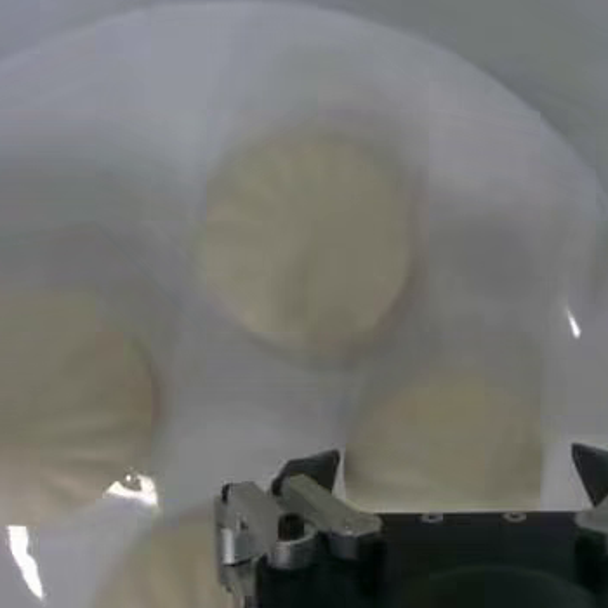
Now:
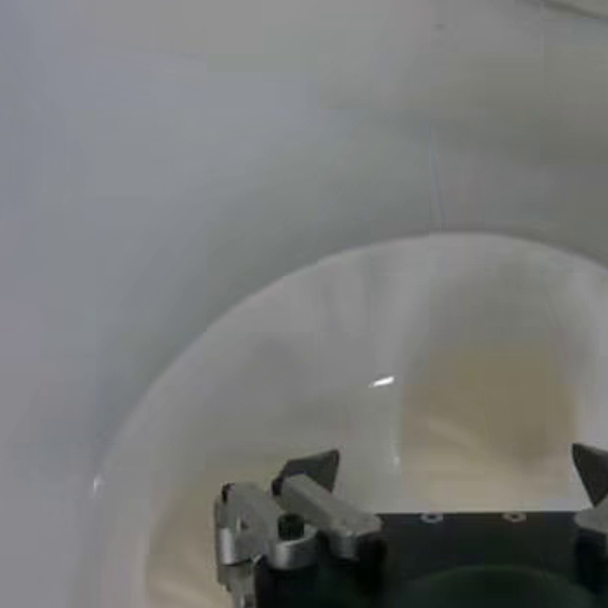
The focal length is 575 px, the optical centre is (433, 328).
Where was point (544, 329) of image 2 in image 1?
[371, 125]
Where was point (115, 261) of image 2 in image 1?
out of view
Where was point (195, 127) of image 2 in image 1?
out of view
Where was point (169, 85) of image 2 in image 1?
out of view
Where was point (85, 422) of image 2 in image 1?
out of view
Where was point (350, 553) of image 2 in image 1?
on the gripper
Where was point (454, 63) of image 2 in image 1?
out of view
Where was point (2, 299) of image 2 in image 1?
out of view
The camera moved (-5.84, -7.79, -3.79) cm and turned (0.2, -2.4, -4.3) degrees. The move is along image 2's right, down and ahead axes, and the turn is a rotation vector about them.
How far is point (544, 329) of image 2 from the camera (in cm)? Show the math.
In image 1: (371, 125)
Lens distortion: small
With the camera's turn undone = (371, 125) rotated by (-0.2, 2.4, 4.3) degrees = (411, 125)
Disparity in y = 125 - 329 = -204 px
Pixels from centre = 125 - 328 = -203 px
Depth = (focal length · move down - pixels from centre · move ahead) / disparity = (575 · (-7.79) - (-203) · (-3.79)) / (-204) = (-4479.25 - 769.37) / (-204) = -5248.62 / (-204) = 25.7 cm
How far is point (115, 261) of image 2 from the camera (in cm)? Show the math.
In image 1: out of view, so can't triangulate
Depth by eye ≈ 23.7 cm
